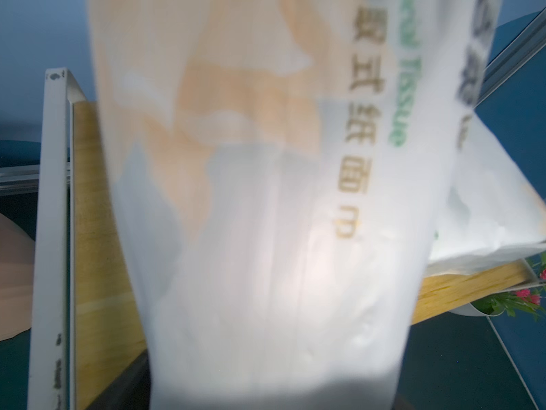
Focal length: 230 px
[request] Roughly how far is the spot at pixel x=481, y=386 from the spot at pixel x=89, y=270 in the actual scene? Answer in mm.
[reply] 674 mm
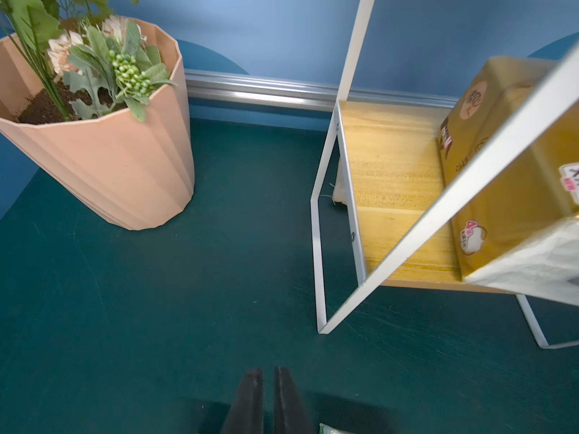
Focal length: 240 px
[request] Roughly how far is the spot at pixel x=33, y=329 from the spot at pixel x=36, y=60 in the actual scene? Answer in mm.
[reply] 267 mm
